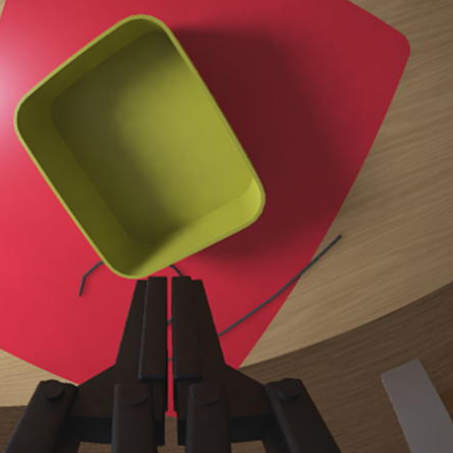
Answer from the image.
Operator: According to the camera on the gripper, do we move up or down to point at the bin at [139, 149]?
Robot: up
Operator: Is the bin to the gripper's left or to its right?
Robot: left
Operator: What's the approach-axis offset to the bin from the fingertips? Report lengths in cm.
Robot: about 17.1 cm
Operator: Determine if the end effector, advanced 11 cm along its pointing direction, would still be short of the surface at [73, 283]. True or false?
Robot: true
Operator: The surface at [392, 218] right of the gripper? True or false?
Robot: true
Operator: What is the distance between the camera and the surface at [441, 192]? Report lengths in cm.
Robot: about 24.0 cm
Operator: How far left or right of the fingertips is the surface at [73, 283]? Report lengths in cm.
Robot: left by 9.4 cm
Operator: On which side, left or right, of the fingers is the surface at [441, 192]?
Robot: right
